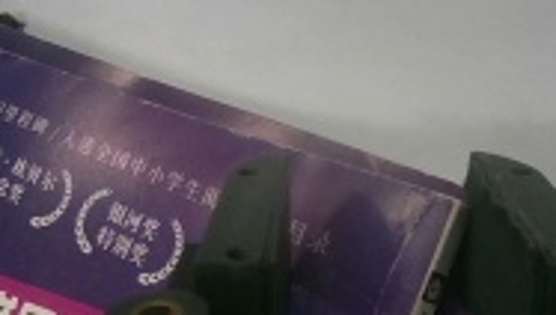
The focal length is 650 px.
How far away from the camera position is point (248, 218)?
3.19 inches

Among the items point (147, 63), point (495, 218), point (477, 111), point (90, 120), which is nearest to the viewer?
point (495, 218)

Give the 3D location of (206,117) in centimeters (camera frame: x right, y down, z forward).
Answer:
(-1.5, -0.9, 14.1)

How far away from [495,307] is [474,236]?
12mm

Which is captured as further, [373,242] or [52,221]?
[52,221]

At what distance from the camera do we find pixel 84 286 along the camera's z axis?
0.133 meters

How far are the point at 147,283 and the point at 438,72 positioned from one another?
2.77 inches

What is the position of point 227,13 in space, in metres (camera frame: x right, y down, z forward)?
(-0.012, -0.036, 0.162)

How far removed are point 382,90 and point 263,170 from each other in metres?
0.051

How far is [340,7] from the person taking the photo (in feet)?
0.485

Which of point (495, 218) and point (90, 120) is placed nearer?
point (495, 218)

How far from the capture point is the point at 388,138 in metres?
0.132

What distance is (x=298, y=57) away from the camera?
148mm

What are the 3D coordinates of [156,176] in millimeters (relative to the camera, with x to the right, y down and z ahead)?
(-25, 4, 135)

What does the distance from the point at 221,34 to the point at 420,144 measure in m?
0.060

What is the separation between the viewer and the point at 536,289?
7.0cm

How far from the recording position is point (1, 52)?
6.58 inches

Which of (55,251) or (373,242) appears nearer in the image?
(373,242)

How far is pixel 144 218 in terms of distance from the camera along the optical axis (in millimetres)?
132

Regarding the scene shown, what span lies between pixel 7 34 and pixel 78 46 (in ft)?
0.059

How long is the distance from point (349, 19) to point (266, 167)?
0.207ft

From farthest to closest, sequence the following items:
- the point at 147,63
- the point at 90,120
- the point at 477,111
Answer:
the point at 147,63 → the point at 90,120 → the point at 477,111

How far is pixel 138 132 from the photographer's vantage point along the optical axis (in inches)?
5.53
